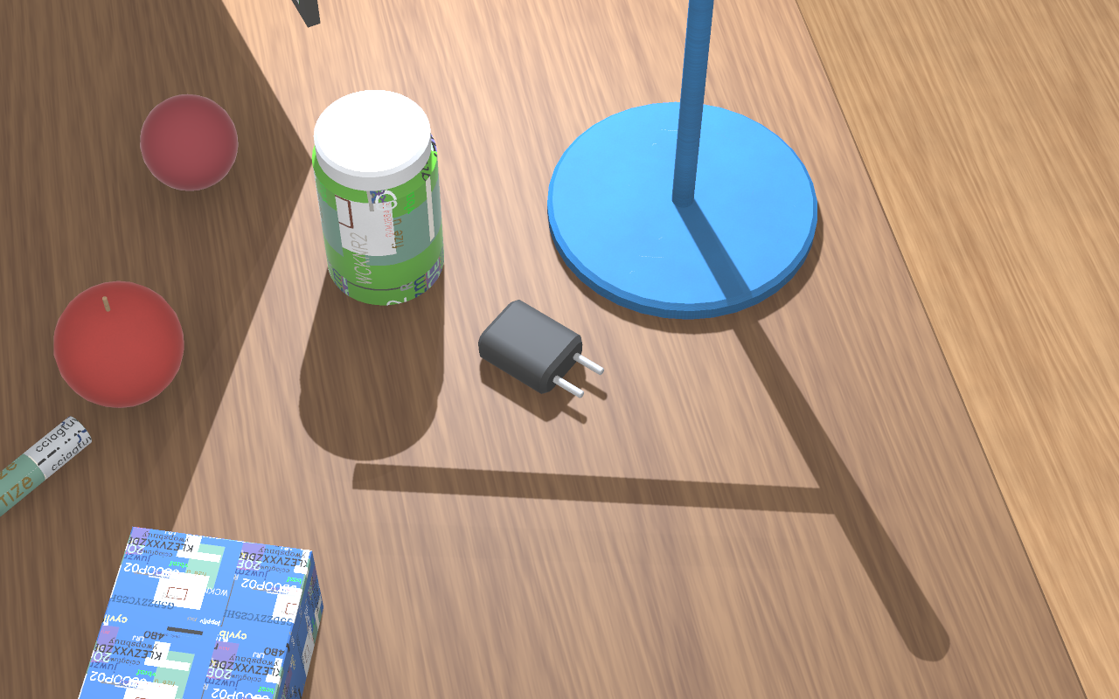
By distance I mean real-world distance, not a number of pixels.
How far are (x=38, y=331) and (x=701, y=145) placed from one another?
1.318 feet

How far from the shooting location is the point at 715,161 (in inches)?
44.49

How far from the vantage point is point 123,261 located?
110.1 centimetres

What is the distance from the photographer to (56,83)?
1.181 metres

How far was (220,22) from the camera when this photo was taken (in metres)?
1.213

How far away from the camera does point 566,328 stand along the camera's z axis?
1.051 m

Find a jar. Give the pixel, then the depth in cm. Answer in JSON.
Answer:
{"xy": [378, 197], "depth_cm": 100.2}

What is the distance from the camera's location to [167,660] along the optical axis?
888 millimetres

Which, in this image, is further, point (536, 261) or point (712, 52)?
point (712, 52)

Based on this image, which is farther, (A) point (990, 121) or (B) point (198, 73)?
(A) point (990, 121)

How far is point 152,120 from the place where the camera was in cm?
109.7

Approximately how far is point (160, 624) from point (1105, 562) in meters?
1.219

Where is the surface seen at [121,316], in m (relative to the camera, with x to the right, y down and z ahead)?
(-0.231, -0.017, 1.000)

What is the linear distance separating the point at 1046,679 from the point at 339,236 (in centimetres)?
43.8

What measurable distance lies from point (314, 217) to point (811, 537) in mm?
352

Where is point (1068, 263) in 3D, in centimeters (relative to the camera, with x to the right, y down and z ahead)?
(56.1, -9.5, 208.8)

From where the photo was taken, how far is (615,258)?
1.087 m

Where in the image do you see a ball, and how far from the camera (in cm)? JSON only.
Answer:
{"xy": [189, 142], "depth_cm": 108.9}
